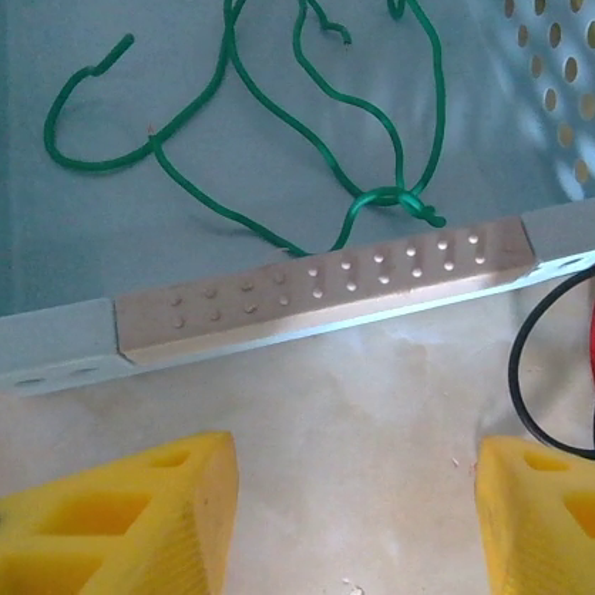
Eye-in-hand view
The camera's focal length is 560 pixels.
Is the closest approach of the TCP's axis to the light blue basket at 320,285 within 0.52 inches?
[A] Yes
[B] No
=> B
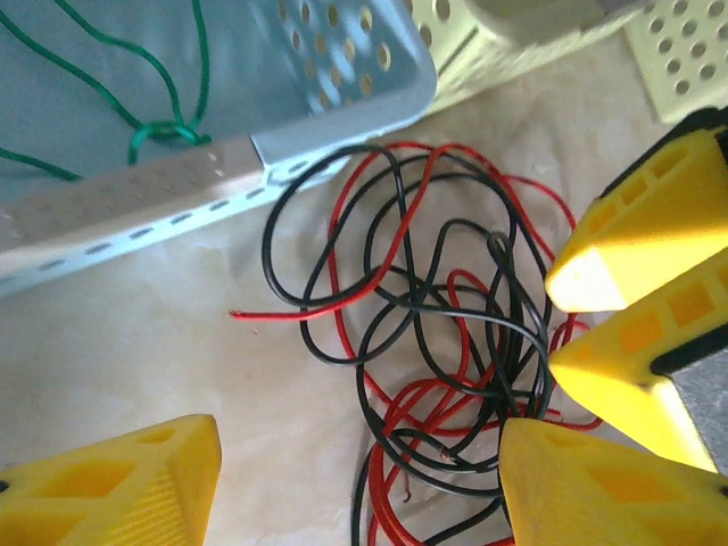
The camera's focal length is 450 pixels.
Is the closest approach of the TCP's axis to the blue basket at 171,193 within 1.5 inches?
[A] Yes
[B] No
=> B
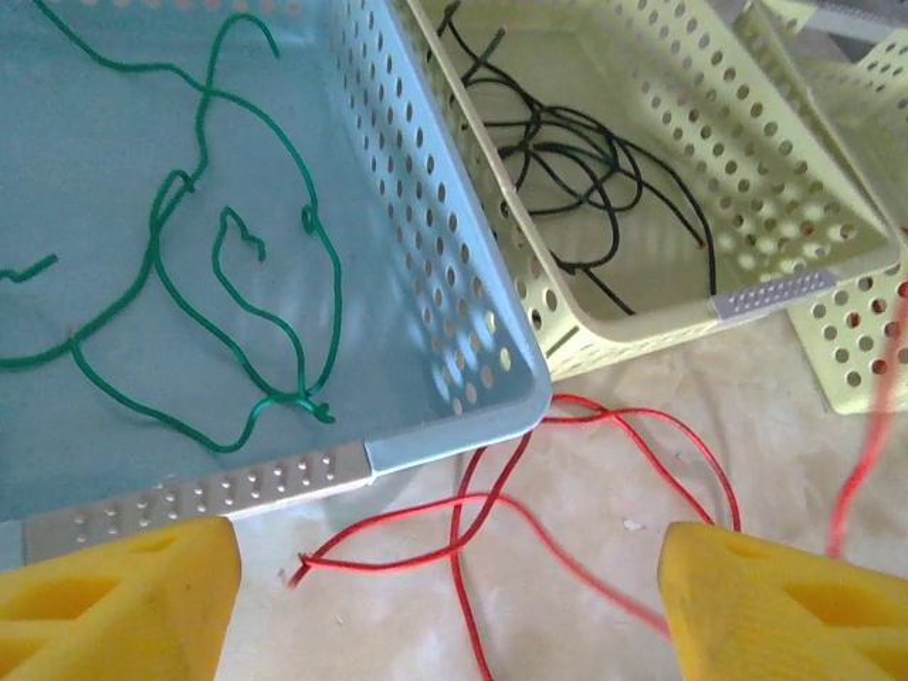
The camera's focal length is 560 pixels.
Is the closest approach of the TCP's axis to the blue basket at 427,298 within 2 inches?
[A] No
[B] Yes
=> B
